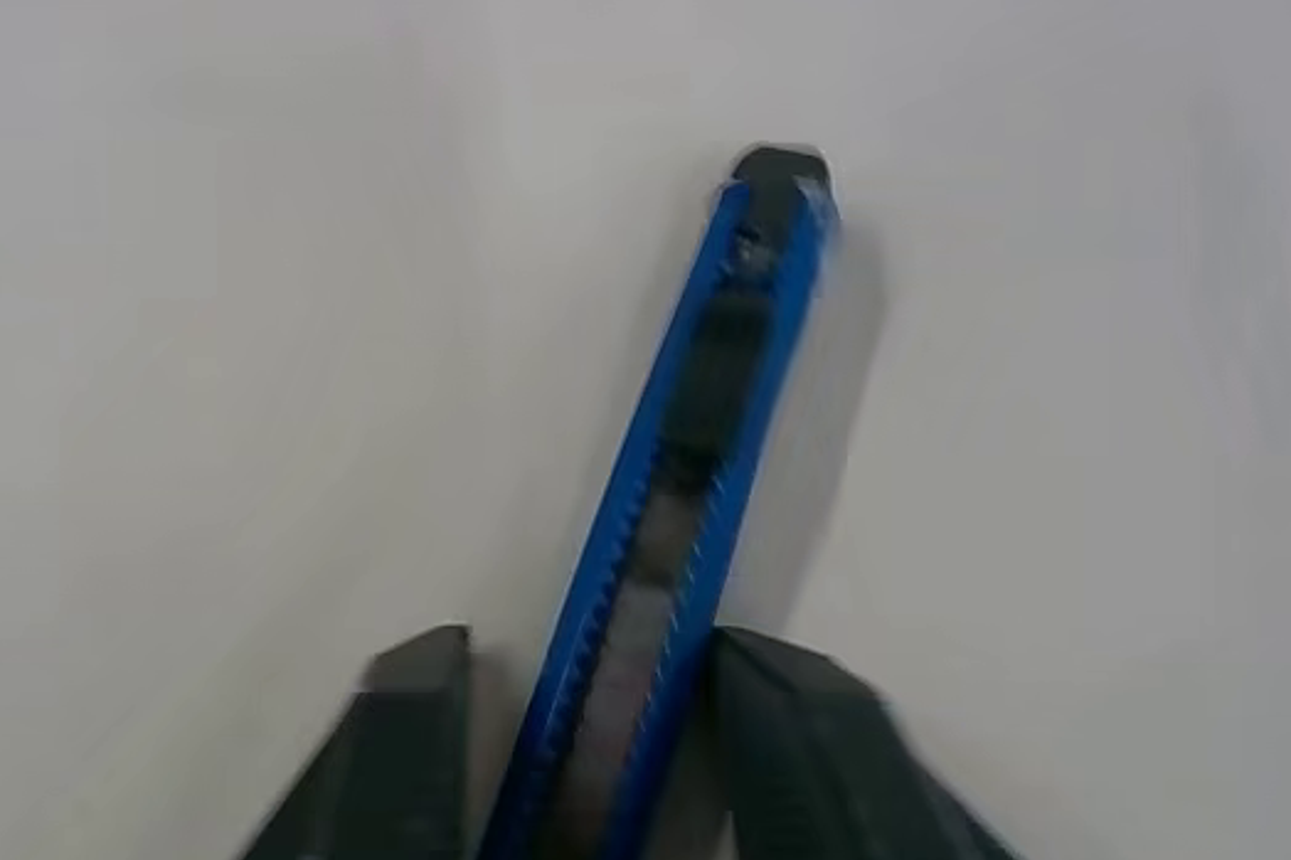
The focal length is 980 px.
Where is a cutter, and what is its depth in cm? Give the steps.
Position in the image: (668, 600)
Opposite edges: (556, 626), (697, 671)
Apparent span = sqrt((697 - 556)^2 + (671 - 626)^2) = 148 px
Physical span: about 1.4 cm
Distance from the camera = focal length * physical span / apparent span = 980 * 1.4 / 148 = 9.3 cm
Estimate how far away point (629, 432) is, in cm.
10.2
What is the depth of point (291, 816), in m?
0.07
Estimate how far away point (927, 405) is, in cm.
10.9
